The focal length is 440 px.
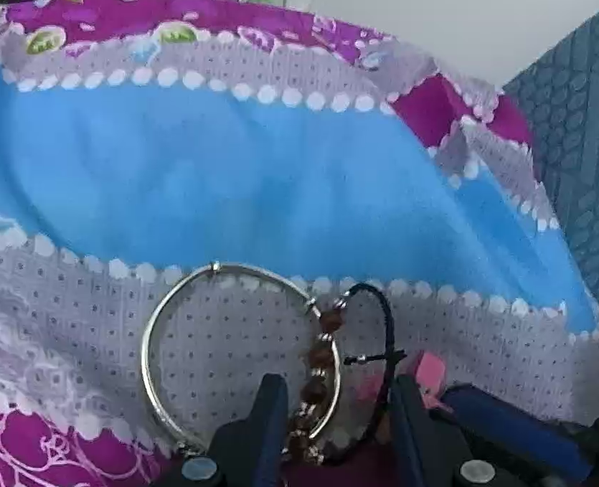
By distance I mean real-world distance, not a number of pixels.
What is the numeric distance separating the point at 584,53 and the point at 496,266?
0.538 feet

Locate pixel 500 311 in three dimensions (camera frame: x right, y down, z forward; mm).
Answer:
(64, 21, 130)

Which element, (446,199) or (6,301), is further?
(446,199)

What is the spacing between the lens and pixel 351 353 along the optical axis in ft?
0.48

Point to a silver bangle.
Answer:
(171,320)

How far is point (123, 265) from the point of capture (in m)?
0.12

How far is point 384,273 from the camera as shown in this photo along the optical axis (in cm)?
14.6

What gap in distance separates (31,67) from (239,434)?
13.9 centimetres

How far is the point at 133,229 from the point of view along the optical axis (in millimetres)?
127

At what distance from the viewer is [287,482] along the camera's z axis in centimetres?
12.0

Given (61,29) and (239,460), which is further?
(61,29)

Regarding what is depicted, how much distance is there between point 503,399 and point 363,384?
0.171ft

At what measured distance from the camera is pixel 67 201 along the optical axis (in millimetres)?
117

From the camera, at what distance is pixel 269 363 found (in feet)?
0.43

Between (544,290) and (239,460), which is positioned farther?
(544,290)

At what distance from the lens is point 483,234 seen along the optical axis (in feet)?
0.48

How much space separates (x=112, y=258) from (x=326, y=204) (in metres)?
0.07

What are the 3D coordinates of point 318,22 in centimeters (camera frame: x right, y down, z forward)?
(1.0, -14.7, 26.7)
